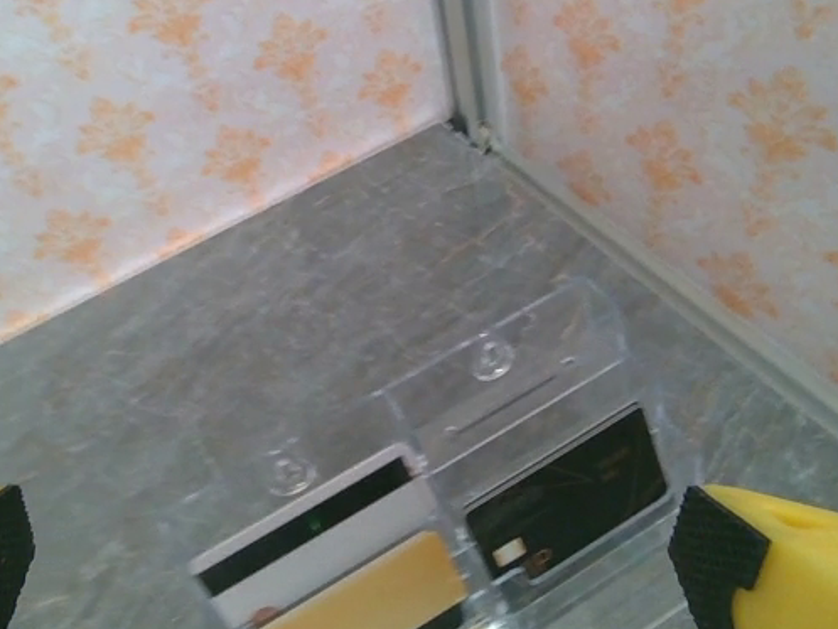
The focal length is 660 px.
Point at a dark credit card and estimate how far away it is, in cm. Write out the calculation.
Position in the image: (560, 508)
Endpoints: (482, 555), (653, 448)
Size in pixels = √((653 − 482)² + (555 − 448)²) = 202 px
Actual size ≈ 8.3 cm
Depth = focal length × actual size / size in pixels = 660 × 8.3 / 202 = 27.1 cm
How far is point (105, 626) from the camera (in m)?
0.327
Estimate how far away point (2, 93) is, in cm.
42.8
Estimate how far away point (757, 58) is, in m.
0.315
